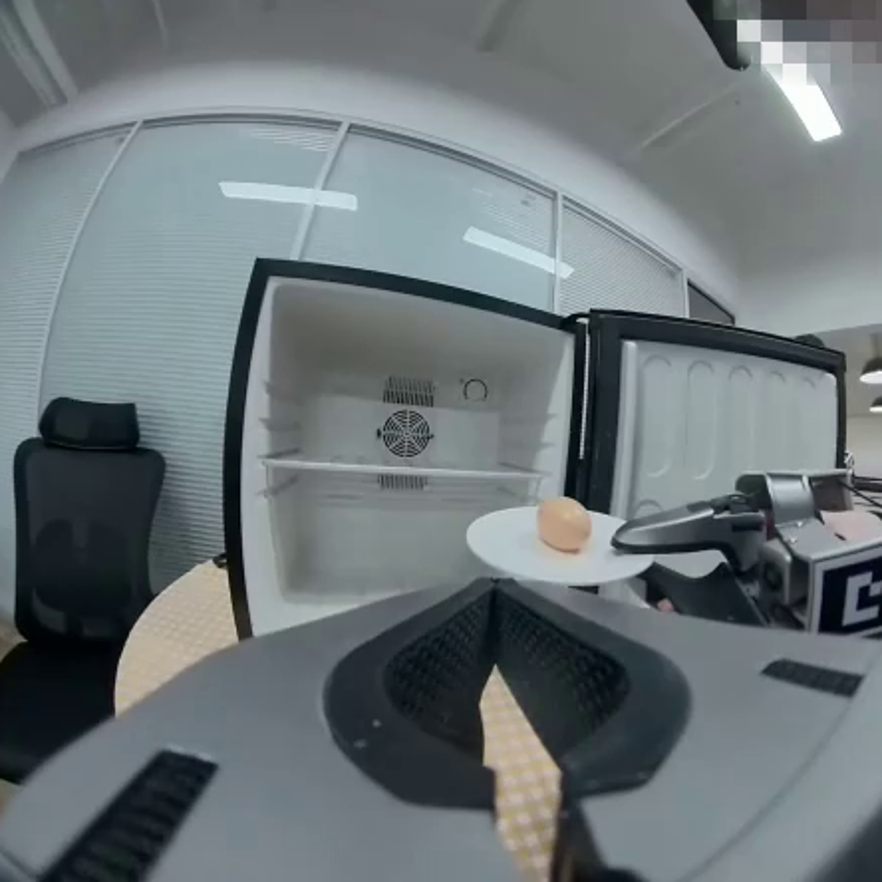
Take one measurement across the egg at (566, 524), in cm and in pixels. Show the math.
Real span ≈ 4.2 cm
Edge pixels: (537, 524), (590, 524)
Span in the image = 590 − 537 = 53 px
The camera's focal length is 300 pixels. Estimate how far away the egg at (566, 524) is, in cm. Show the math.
Distance = focal length × real span / span in the image = 300 × 4.2 / 53 = 23.8 cm
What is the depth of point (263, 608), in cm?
27.3
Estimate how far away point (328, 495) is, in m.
0.47
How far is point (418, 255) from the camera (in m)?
1.07
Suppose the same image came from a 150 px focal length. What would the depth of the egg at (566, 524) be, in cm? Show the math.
Distance = focal length × real span / span in the image = 150 × 4.2 / 53 = 11.9 cm
